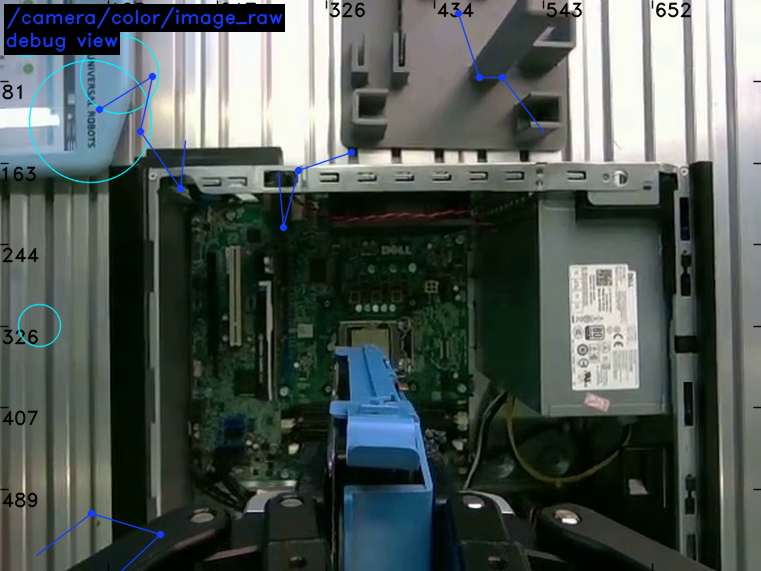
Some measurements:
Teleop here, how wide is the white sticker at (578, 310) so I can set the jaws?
0.042 m
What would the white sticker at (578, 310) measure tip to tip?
0.077 m
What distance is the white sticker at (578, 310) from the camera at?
0.320 m
